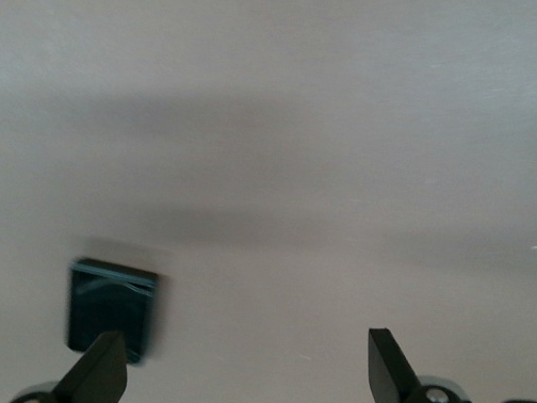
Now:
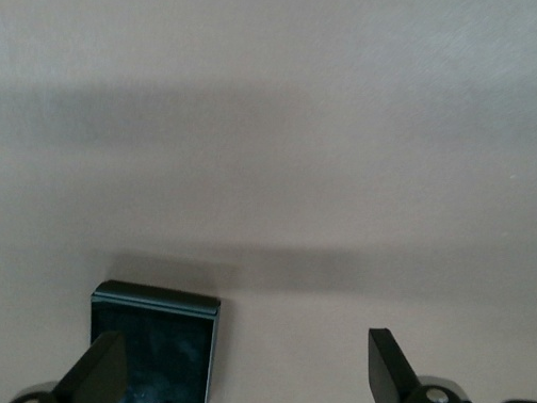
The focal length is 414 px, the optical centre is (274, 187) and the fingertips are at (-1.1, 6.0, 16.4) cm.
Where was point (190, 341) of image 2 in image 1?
[135, 302]
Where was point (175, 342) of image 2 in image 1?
[126, 302]
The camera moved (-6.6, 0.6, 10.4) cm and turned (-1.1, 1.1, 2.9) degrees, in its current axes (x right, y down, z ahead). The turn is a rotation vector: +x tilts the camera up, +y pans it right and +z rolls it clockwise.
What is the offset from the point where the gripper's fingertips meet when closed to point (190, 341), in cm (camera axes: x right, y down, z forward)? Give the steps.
Match in image 1: (135, 302)
Lens distortion: small
Without the rotation = (135, 302) rotated by (1.1, -1.1, -2.9) degrees = (133, 301)
Parallax in x = 133 - 190 = -57 px
Pixels from centre = 133 - 274 = -141 px
Depth = (focal length * move right - pixels from centre * move ahead) / parallax = (414 * (-6.6) - (-141) * 10.4) / (-57) = (-2732.4 - (-1466.4)) / (-57) = -1266 / (-57) = 22.2 cm
Right of the camera = (x - centre x) * depth / focal length = (190 - 274) * 22.2 / 414 = -4.5 cm
Down from the camera = (y - centre y) * depth / focal length = (341 - 187) * 22.2 / 414 = 8.3 cm
Offset = (right, down, depth) - fingertips = (-4.5, 8.3, 22.2) - (-1.1, 6.0, 16.4) = (-3.4, 2.3, 5.8) cm
Between the fingers? no
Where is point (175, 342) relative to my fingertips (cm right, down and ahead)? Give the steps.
Match in image 1: (126, 302)
Lens distortion: small
Without the rotation = (126, 302) rotated by (1.1, -1.1, -2.9) degrees = (124, 302)
Parallax in x = 124 - 175 = -51 px
Pixels from centre = 124 - 274 = -150 px
Depth = (focal length * move right - pixels from centre * move ahead) / parallax = (414 * (-6.6) - (-150) * 10.4) / (-51) = (-2732.4 - (-1560)) / (-51) = -1172.4 / (-51) = 23.0 cm
Right of the camera = (x - centre x) * depth / focal length = (175 - 274) * 23.0 / 414 = -5.5 cm
Down from the camera = (y - centre y) * depth / focal length = (342 - 187) * 23.0 / 414 = 8.6 cm
Offset = (right, down, depth) - fingertips = (-5.5, 8.6, 23.0) - (-1.1, 6.0, 16.4) = (-4.4, 2.6, 6.6) cm
Between the fingers? no
